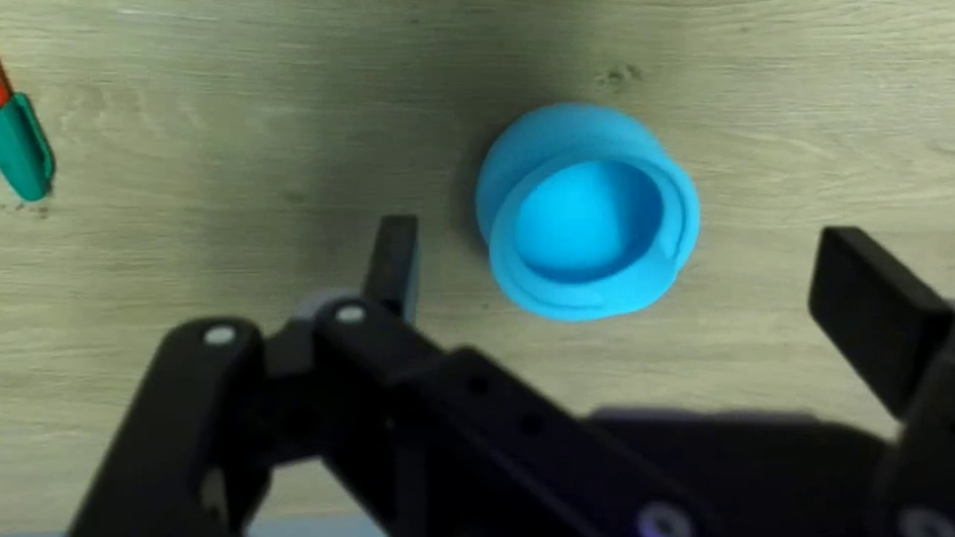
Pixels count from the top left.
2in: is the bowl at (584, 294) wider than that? Yes.
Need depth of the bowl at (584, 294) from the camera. 36.7cm.
